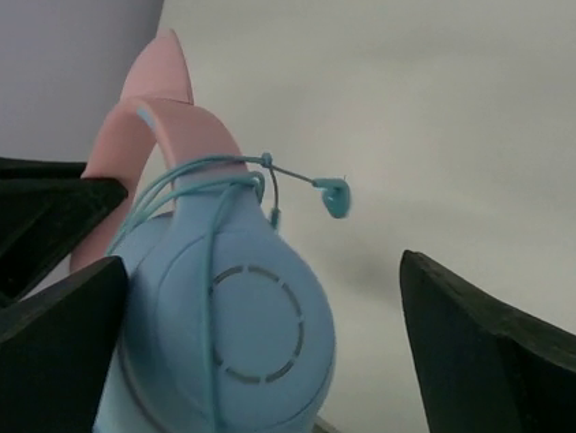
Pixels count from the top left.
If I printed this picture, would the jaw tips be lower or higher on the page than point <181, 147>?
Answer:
lower
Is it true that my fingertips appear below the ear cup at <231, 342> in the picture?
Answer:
no
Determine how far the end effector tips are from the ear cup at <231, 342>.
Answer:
roughly 25 millimeters
